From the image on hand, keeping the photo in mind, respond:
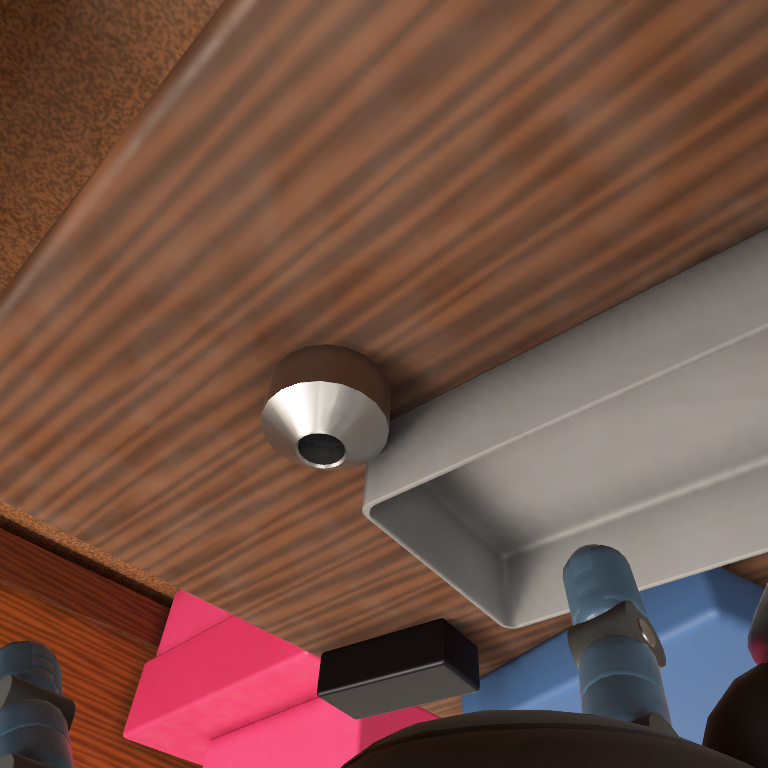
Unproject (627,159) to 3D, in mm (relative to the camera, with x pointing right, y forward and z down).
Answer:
(105, 287, -96)

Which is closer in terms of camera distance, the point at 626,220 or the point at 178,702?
the point at 626,220

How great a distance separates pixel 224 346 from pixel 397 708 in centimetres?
38.3

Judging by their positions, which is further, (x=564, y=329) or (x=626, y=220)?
(x=564, y=329)

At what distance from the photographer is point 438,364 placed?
1.212 ft

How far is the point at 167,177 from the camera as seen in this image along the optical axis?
0.994 ft

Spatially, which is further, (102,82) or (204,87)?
(102,82)

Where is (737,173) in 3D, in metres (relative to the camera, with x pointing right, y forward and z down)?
(0.153, 0.289, -0.091)

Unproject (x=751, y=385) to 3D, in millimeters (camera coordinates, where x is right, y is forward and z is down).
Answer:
(200, 364, 1)

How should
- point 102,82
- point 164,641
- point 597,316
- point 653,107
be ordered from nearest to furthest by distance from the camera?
point 653,107, point 597,316, point 102,82, point 164,641

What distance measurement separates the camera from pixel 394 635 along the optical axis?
566mm

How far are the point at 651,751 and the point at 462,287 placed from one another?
1.014 ft

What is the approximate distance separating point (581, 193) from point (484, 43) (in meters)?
0.079

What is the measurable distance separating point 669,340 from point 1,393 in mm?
371

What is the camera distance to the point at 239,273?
336 mm

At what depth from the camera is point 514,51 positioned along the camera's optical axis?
0.855 feet

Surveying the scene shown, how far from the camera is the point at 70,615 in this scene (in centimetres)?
180.0

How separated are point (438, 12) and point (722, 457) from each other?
0.985 feet

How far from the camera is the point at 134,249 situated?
1.080ft

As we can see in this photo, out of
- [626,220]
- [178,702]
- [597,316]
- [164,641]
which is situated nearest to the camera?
[626,220]

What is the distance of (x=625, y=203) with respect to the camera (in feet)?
0.987

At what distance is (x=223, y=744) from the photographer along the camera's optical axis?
1.604 m

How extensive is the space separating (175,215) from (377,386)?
0.132m
